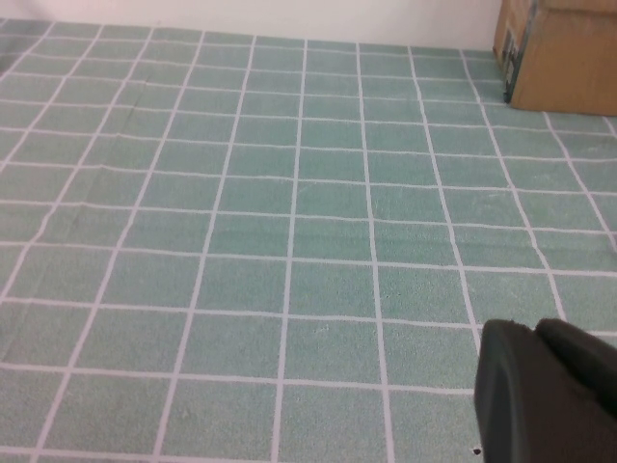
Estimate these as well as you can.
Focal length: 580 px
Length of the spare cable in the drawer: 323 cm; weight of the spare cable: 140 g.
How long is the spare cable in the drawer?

The spare cable in the drawer is 323 cm long.

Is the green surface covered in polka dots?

No, it has a grid

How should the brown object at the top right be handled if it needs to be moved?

Grip opposite sides gently, without crushing it

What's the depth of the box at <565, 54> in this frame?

The box at <565, 54> appears at a camera distance of 454 millimetres.

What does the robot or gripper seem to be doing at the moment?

Moving over a mostly empty surface

